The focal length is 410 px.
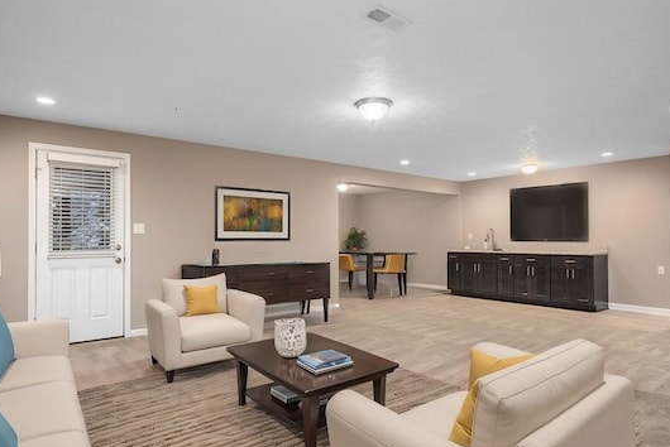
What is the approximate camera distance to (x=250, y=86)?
335 centimetres

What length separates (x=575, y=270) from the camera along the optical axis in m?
6.45

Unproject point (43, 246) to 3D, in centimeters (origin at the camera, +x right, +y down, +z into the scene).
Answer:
(-302, 24, 414)

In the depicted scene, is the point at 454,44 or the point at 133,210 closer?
the point at 454,44

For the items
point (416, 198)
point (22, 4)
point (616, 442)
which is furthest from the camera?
point (416, 198)

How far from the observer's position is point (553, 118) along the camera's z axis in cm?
425

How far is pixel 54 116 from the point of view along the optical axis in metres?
4.05

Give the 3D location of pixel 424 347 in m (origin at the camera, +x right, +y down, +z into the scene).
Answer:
(0.92, 1.30, 4.22)

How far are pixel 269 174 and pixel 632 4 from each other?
4.51m

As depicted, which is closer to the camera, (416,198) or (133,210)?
(133,210)

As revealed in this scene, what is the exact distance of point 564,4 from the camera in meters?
2.20

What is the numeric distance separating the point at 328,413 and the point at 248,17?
2.08m

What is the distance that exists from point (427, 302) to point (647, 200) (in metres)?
3.68

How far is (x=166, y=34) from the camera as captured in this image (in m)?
2.48

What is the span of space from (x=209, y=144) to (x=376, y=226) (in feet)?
19.4

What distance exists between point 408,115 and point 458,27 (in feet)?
5.69

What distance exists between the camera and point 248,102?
3.73m

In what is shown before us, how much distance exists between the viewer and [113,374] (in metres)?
3.35

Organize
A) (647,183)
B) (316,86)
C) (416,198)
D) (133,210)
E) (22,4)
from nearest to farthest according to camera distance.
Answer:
(22,4) < (316,86) < (133,210) < (647,183) < (416,198)

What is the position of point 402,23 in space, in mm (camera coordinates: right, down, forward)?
(382, -1136, 2360)

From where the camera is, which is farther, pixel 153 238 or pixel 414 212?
pixel 414 212

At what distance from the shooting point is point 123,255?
15.1 ft

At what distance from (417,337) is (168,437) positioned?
9.94 feet
